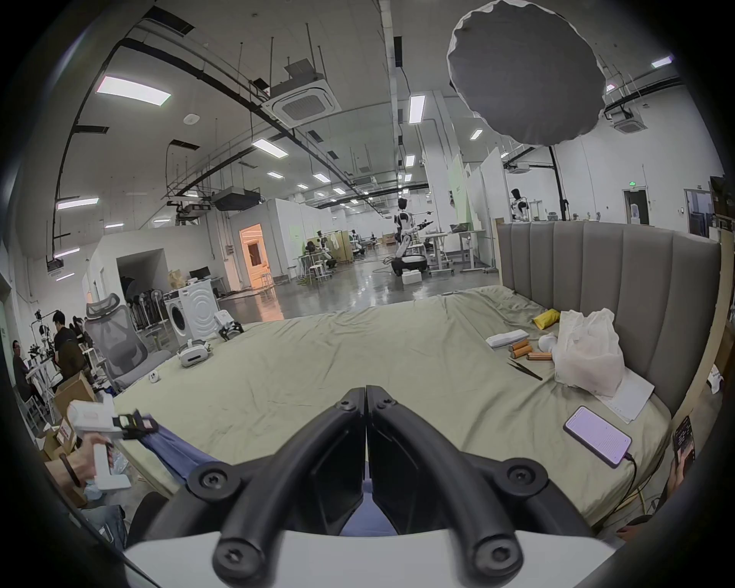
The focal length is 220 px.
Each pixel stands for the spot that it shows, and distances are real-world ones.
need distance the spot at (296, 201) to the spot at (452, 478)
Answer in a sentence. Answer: Taking depth into account, the spot at (296, 201) and the spot at (452, 478) are 335.6 inches apart.
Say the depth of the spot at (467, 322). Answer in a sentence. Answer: From the lens, the spot at (467, 322) is about 31.4 inches away.
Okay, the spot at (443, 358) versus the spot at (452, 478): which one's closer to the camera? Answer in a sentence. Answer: Between the spot at (443, 358) and the spot at (452, 478), the one closer to the camera is the spot at (452, 478).
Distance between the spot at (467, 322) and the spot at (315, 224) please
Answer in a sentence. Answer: Going straight from the spot at (467, 322) to the spot at (315, 224) covers 295.5 inches.
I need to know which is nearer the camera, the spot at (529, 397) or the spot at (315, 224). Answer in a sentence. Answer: Comparing the spot at (529, 397) with the spot at (315, 224), the nearer to the camera is the spot at (529, 397).
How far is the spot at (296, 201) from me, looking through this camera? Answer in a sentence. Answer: The spot at (296, 201) lies at roughly 289.0 inches from the camera.
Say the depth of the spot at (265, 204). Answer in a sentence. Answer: From the viewpoint of this photo, the spot at (265, 204) is 261.7 inches away.
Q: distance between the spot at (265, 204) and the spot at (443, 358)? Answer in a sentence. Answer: The estimated distance from the spot at (443, 358) to the spot at (265, 204) is 310.0 inches.
